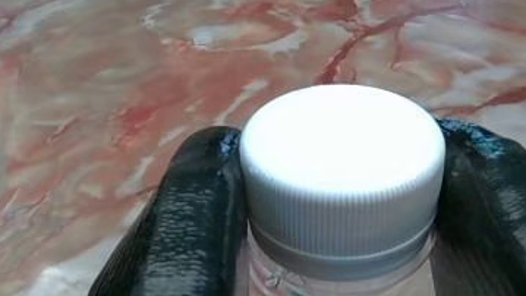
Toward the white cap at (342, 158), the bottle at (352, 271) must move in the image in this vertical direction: up.
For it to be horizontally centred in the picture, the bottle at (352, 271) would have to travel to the left.
